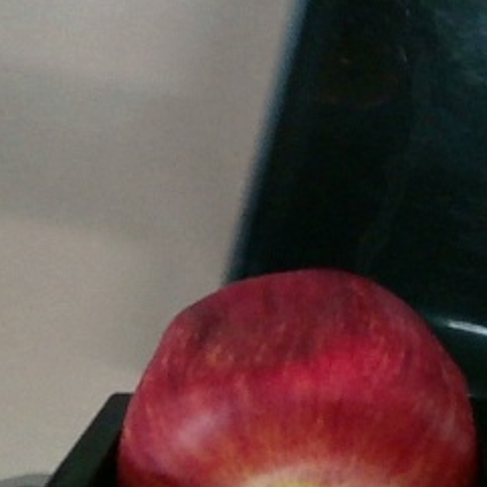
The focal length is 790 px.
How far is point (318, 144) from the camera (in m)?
0.363
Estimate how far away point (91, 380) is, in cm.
40.5
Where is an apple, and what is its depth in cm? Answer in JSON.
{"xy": [300, 445], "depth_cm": 12.2}
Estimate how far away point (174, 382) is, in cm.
13.0
